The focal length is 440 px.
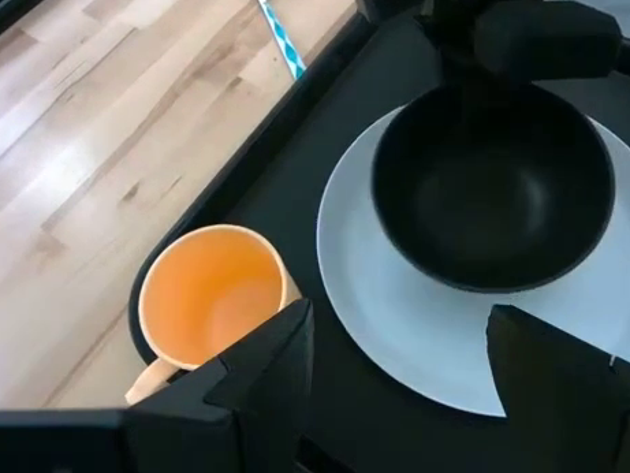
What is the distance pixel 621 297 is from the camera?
1.026ft

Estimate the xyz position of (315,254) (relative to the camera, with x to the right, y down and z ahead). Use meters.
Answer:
(0.001, 0.015, 0.373)

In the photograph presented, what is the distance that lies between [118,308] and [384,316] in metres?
0.22

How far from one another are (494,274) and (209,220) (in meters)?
0.24

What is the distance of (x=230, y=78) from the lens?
1.543ft

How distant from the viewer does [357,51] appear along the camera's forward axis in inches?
17.86

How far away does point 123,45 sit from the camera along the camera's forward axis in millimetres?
506

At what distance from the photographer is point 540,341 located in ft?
0.25

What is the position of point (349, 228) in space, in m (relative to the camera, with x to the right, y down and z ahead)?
(0.029, -0.006, 0.363)

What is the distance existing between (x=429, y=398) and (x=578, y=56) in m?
0.23

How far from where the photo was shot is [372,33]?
0.46 meters

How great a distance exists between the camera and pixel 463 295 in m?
0.34

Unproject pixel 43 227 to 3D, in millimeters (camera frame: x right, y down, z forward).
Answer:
(-244, -8, 425)

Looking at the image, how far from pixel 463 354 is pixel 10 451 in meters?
0.32

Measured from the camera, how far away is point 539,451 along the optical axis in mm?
78

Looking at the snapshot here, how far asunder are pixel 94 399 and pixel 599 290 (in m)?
0.40

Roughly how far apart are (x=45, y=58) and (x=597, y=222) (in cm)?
56.3

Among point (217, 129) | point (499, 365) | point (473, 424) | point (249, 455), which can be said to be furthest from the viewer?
point (217, 129)

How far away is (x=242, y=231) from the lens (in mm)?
289

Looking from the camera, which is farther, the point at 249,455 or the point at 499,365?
the point at 499,365

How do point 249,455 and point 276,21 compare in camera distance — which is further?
point 276,21

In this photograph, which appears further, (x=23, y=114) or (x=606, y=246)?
(x=23, y=114)

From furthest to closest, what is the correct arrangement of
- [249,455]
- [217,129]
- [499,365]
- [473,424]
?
[217,129] → [473,424] → [499,365] → [249,455]
